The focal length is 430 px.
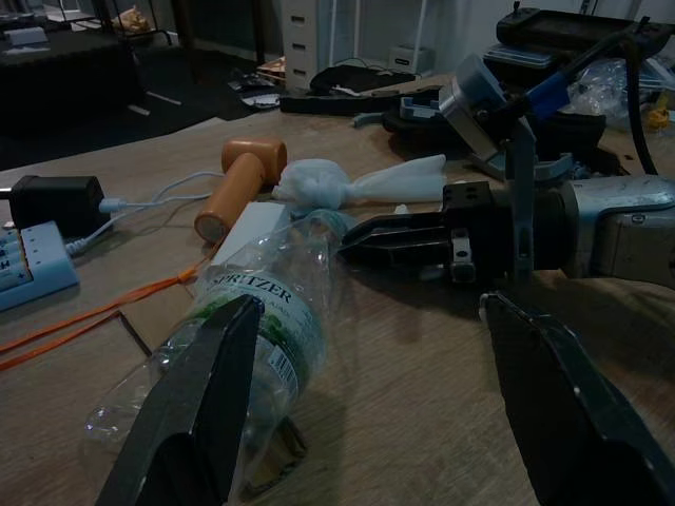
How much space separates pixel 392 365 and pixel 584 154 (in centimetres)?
31.1

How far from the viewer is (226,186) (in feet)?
1.104

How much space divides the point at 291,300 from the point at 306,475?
0.079 metres

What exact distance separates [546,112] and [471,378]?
0.142m

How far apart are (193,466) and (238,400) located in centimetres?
2.2

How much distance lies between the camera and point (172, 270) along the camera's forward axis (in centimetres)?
30.0

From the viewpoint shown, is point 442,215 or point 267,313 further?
point 442,215

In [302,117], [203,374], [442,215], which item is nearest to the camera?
[203,374]

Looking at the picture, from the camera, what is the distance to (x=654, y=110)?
0.483m

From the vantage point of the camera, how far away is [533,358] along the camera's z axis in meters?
0.085

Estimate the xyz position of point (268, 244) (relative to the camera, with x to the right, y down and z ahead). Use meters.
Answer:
(-0.046, -0.004, 0.262)

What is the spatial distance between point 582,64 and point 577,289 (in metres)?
0.148

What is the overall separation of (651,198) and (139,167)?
419 millimetres

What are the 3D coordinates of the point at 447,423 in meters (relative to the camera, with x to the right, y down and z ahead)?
(0.051, 0.085, 0.211)

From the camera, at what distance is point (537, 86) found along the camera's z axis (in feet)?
0.668

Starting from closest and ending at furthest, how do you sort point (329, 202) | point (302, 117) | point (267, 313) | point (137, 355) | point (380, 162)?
1. point (267, 313)
2. point (137, 355)
3. point (329, 202)
4. point (380, 162)
5. point (302, 117)

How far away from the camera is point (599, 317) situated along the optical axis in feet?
0.874

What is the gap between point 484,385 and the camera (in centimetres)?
22.8

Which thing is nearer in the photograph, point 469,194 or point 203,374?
point 203,374

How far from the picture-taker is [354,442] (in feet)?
0.669

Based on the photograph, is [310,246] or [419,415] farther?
[310,246]

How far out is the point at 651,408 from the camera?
21.6 centimetres

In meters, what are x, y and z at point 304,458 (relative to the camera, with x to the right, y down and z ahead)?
(-0.019, 0.096, 0.198)
